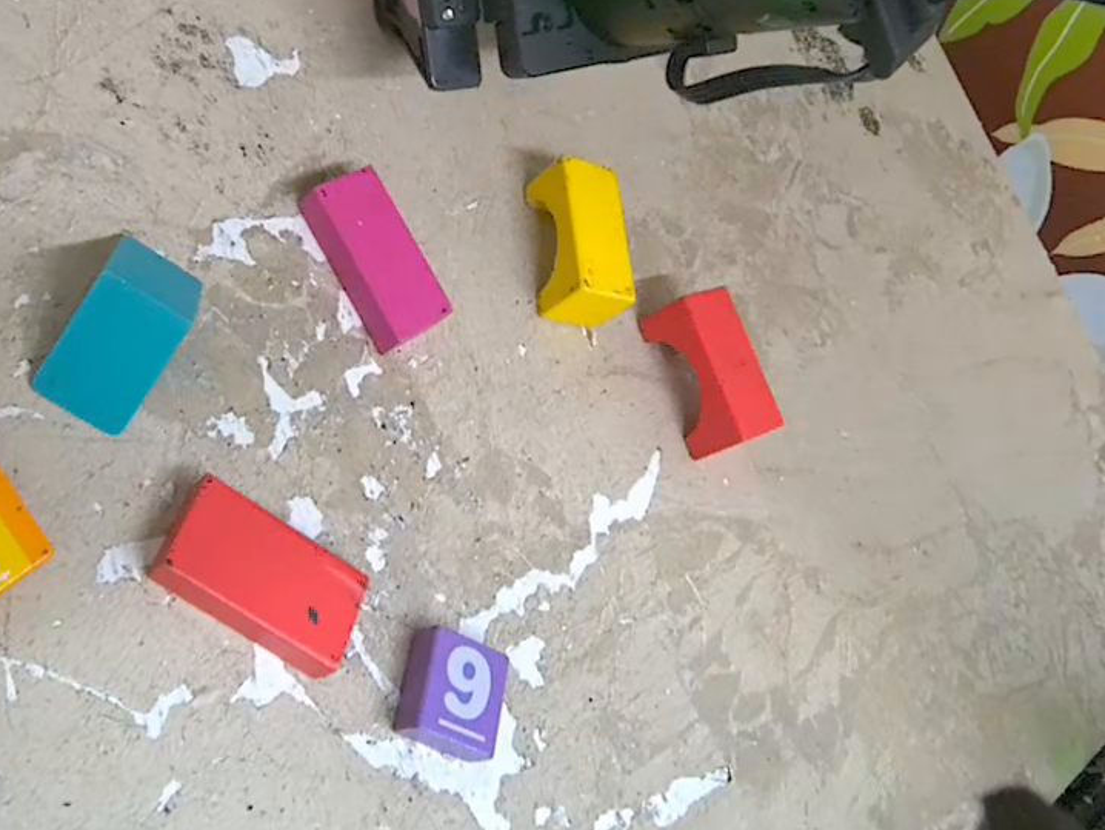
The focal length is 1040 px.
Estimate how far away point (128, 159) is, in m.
0.349
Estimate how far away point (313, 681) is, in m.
0.313
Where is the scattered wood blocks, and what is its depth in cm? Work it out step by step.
Location: (259, 575)
Endpoints: (175, 524), (352, 634)
Size in the image = √((352 - 175)² + (634 - 524)²) = 208 px
Physical size ≈ 6.1 cm
Distance = focal length · physical size / size in the image = 1040 · 6.1 / 208 = 30.5 cm
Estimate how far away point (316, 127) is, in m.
0.397
